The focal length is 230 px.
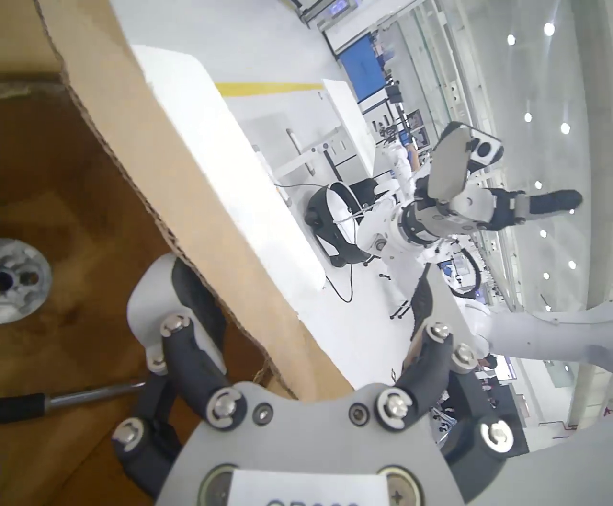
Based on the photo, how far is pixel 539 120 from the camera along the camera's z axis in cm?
492.4

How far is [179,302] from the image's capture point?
0.077 m

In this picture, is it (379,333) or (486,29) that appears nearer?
(379,333)

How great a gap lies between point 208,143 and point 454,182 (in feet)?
1.384

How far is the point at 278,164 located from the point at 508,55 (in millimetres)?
6464

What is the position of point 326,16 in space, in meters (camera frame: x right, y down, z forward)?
(0.277, -4.958, 4.486)

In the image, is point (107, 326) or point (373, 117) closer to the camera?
point (107, 326)

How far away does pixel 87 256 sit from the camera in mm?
218

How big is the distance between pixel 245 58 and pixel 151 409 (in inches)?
105.83

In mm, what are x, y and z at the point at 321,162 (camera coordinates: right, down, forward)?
(102, -1117, 2806)

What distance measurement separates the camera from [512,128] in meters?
5.248

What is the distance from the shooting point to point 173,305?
0.077 meters

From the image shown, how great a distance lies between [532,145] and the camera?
525.2cm

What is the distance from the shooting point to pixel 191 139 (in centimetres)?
39.1

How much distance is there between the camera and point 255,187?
1.676 feet

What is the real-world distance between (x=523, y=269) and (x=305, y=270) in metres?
7.246

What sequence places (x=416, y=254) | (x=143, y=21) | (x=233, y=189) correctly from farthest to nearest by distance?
(x=143, y=21), (x=233, y=189), (x=416, y=254)

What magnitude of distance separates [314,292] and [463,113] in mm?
7128

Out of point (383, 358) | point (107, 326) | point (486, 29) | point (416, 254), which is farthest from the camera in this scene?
point (486, 29)

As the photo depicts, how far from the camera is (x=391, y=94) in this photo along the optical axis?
4.722m

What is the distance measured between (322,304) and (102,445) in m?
1.715

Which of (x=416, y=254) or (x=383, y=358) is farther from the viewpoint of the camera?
(x=383, y=358)

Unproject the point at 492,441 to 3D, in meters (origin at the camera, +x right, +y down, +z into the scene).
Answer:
(0.052, 0.055, 0.060)
